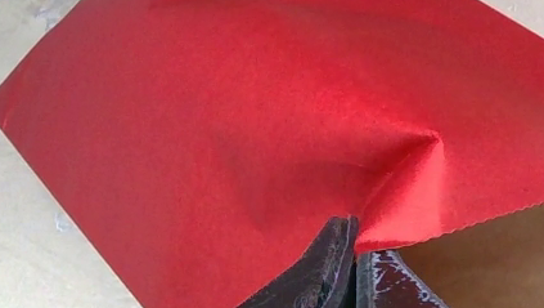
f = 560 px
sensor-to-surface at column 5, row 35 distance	0.50m
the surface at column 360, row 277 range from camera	0.10m
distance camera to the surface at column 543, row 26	0.41m
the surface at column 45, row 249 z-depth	0.46m
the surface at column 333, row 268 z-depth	0.10m
